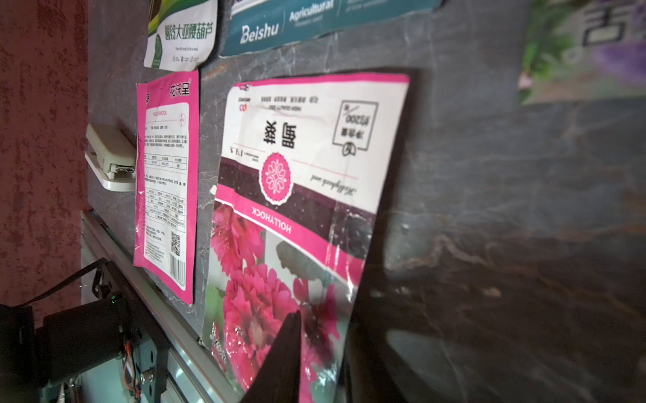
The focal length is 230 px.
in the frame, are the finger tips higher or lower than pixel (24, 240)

lower

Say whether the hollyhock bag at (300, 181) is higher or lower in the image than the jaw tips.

higher

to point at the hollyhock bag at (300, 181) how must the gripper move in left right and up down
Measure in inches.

left by 0.3, then up by 1.9

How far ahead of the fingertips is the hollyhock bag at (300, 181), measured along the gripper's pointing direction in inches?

1.2

